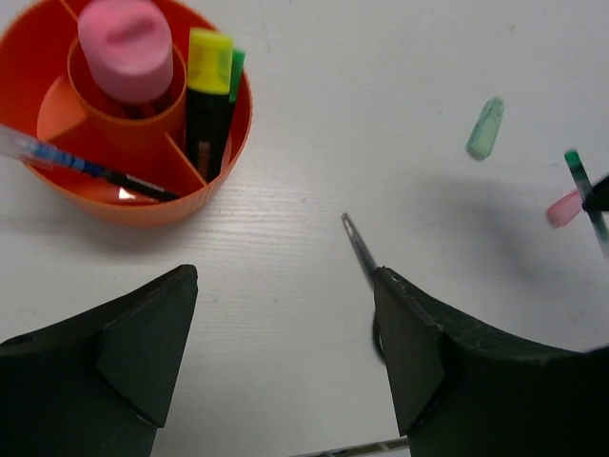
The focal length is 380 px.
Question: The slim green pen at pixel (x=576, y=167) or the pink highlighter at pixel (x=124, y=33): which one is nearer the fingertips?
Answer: The pink highlighter

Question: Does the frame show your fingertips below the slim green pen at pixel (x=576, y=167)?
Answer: Yes

